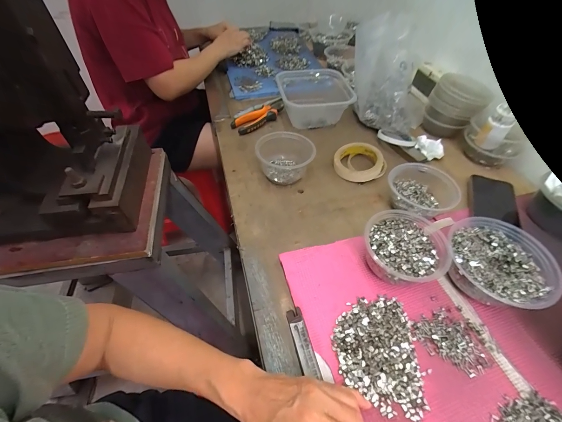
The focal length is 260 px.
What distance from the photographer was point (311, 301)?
1.245 ft

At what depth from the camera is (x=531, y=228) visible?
0.49 metres

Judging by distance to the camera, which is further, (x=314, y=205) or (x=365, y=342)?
(x=314, y=205)

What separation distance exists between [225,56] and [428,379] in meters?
0.94

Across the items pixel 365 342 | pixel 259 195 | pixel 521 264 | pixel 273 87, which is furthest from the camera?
pixel 273 87

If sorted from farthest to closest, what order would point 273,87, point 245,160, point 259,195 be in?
point 273,87, point 245,160, point 259,195

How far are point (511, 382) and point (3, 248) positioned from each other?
0.79 m

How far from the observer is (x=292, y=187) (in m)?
0.53

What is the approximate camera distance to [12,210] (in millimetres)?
483

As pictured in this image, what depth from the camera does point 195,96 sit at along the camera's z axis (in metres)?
0.79

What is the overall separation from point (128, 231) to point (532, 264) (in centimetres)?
65.3

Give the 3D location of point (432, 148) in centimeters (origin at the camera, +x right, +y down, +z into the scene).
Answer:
(33.4, -13.6, 58.1)

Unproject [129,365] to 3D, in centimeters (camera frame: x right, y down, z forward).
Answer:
(-17.7, 17.9, 30.8)

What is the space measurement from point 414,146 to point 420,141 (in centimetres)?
1.9

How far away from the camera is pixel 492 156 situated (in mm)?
563

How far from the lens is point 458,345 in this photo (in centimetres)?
34.1

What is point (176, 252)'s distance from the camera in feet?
3.46

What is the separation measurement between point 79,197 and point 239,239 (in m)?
0.27

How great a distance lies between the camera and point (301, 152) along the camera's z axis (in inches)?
22.08

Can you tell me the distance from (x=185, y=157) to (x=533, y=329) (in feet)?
3.61

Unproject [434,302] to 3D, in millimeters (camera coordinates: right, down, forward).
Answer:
(220, 131, 380)

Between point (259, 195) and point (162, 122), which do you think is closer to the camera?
point (259, 195)

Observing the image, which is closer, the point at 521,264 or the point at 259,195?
the point at 521,264
